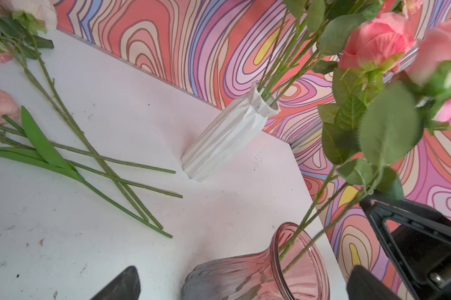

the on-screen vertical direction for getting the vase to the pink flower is up
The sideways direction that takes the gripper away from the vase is right.
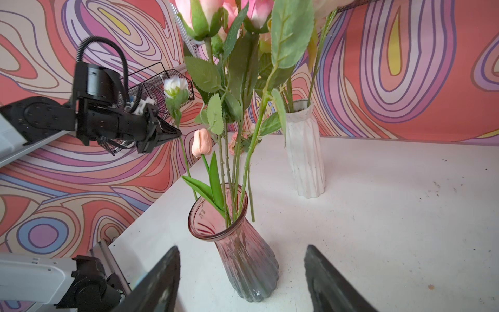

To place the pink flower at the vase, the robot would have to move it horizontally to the right in the image.
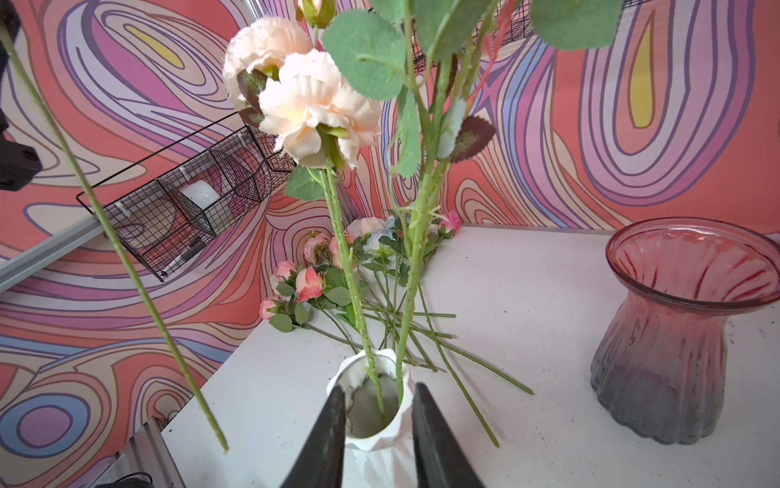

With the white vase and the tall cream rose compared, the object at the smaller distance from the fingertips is the white vase.
